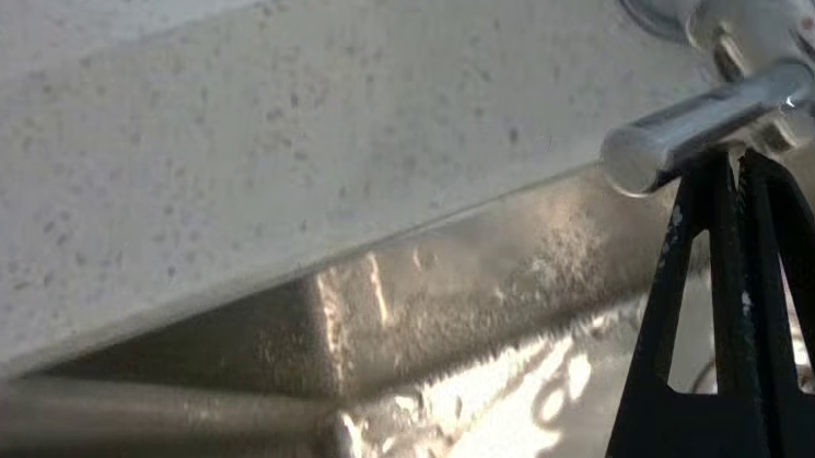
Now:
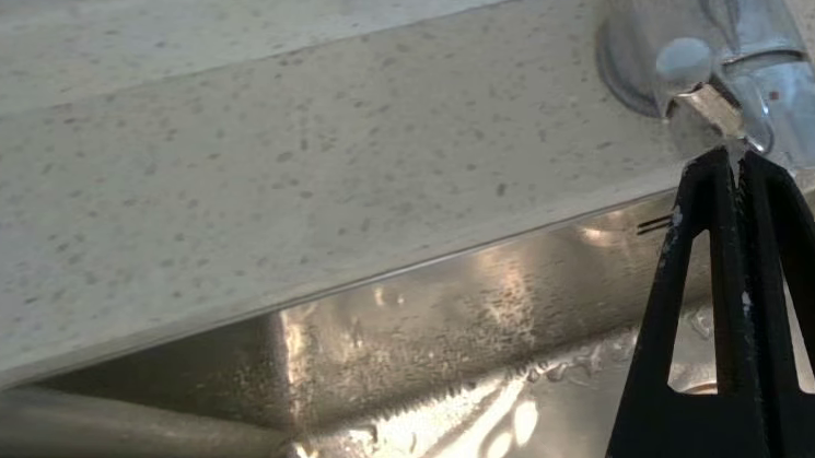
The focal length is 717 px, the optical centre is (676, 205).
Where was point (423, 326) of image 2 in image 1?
[457, 287]
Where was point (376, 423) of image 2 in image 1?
[421, 389]
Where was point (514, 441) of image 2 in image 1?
[567, 397]
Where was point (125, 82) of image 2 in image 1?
[97, 43]
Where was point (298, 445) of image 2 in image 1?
[344, 414]
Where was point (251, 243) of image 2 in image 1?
[245, 211]
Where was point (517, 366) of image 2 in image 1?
[561, 324]
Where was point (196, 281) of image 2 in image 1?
[190, 256]
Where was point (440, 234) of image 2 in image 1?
[449, 190]
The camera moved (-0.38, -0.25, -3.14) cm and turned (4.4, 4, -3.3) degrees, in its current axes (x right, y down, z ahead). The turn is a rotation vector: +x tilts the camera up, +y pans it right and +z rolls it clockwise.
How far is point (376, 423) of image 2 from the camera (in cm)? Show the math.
In image 1: (421, 389)
Lens distortion: small
Without the rotation = (421, 389) rotated by (-4.4, -4, 3.3) degrees = (344, 438)
Parallax in x = 344 − 376 = -32 px
Pixels from centre = 344 − 676 = -332 px
Depth = (focal length × move right − pixels from centre × move ahead) / parallax = (717 × (-0.38) − (-332) × (-3.14)) / (-32) = (-272.46 − 1042.48) / (-32) = -1314.94 / (-32) = 41.1 cm
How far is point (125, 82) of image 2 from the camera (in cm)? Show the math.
In image 1: (97, 43)
Lens distortion: too large to triangulate
Depth by eye ≈ 24.2 cm
